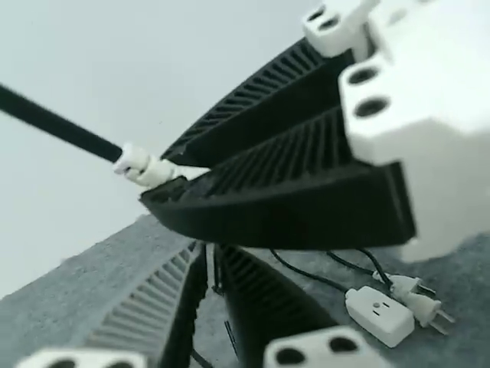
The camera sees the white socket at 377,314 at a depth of 0.287 m.
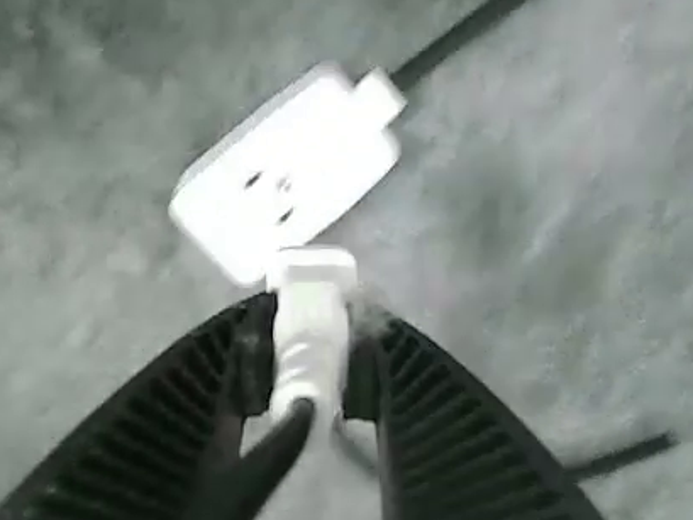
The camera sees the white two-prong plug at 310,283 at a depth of 0.131 m.
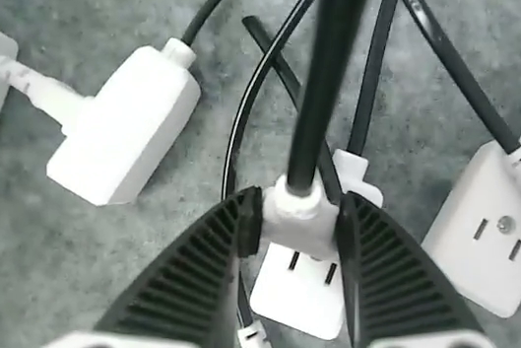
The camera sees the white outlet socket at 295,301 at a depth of 0.139 m.
